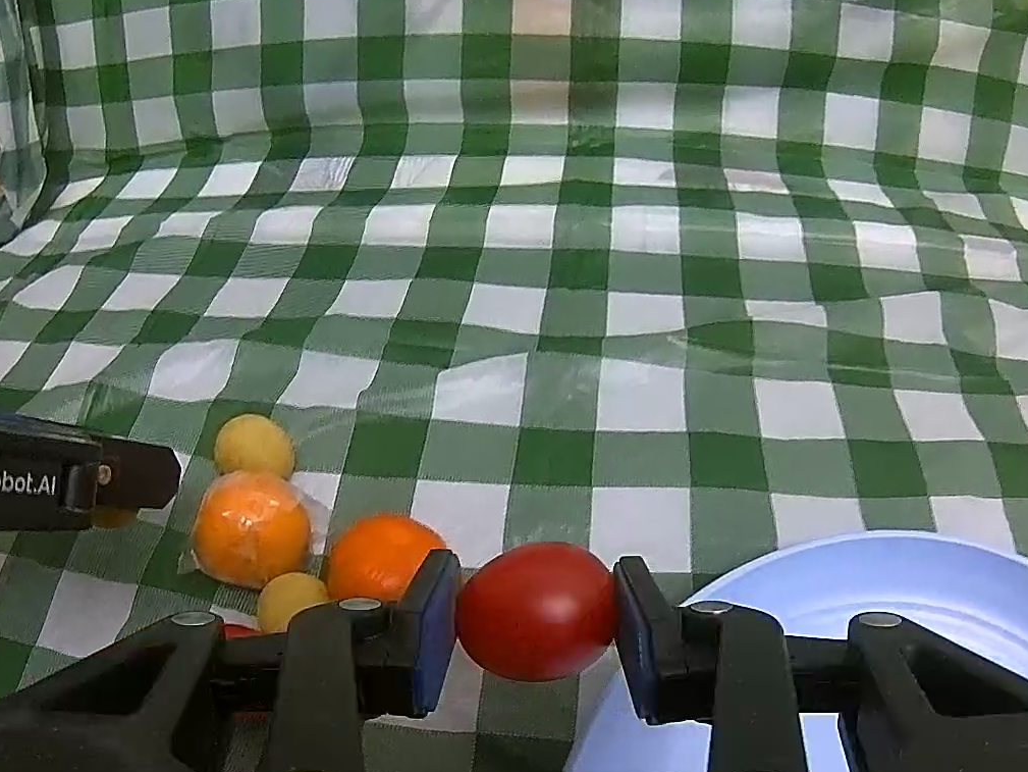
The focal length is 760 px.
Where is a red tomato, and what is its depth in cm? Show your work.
Pixel: (537, 610)
Edges: (530, 544), (541, 682)
Apparent size = √((541 - 530)² + (682 - 544)²) = 138 px
Real size ≈ 2.5 cm
Depth = focal length × real size / apparent size = 760 × 2.5 / 138 = 13.8 cm
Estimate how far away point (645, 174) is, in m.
0.398
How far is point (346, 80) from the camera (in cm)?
40.8
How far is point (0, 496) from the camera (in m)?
0.112
